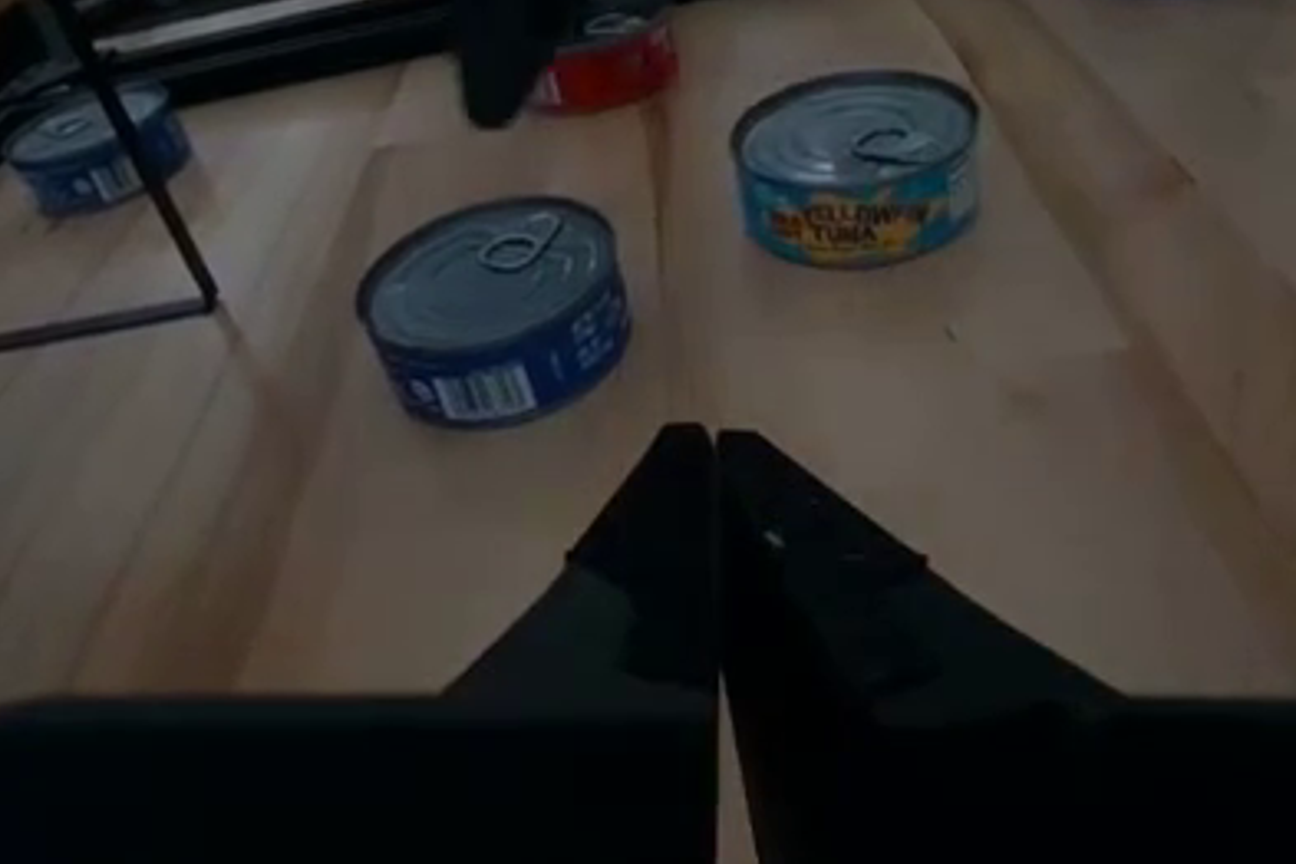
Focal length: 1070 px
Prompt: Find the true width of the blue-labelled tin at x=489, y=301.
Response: 3.0 inches

